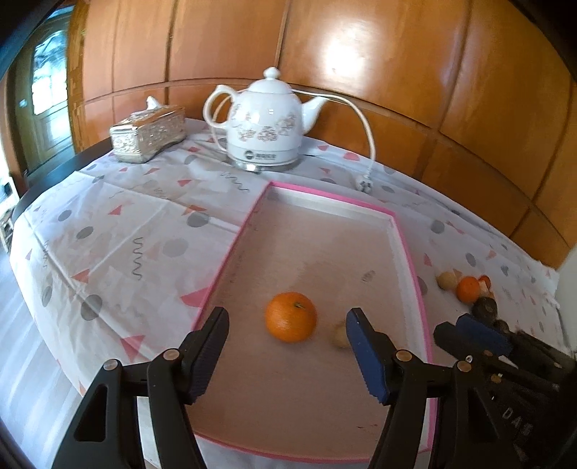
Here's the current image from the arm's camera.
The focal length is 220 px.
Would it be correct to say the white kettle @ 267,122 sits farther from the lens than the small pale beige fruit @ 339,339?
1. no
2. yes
2.

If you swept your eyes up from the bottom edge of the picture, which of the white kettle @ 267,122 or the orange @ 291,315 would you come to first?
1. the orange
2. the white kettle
1.

